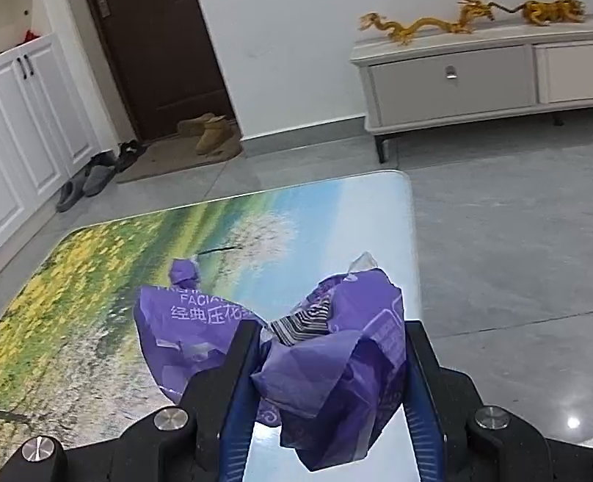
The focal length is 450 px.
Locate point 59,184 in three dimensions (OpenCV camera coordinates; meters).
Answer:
(-1.349, -0.305, 2.305)

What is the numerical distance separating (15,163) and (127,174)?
2.143ft

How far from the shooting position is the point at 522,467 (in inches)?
2.58

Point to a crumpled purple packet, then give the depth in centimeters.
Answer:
[337, 391], 9.8 centimeters

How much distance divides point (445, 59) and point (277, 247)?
1.194 metres

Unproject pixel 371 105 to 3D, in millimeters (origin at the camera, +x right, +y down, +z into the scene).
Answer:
(262, -477, 1532)

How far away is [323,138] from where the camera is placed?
197.3 cm

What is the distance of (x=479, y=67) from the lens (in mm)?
1380

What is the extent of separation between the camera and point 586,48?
1.247 metres

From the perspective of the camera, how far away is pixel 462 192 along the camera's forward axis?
1347mm

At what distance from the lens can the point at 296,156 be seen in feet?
6.388

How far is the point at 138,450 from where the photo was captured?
76 mm

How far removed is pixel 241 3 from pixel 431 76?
845 millimetres

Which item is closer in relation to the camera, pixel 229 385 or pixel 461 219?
pixel 229 385

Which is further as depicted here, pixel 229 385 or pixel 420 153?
pixel 420 153

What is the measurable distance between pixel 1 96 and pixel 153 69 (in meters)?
0.972

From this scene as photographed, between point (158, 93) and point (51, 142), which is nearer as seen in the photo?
point (51, 142)

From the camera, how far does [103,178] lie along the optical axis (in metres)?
2.395
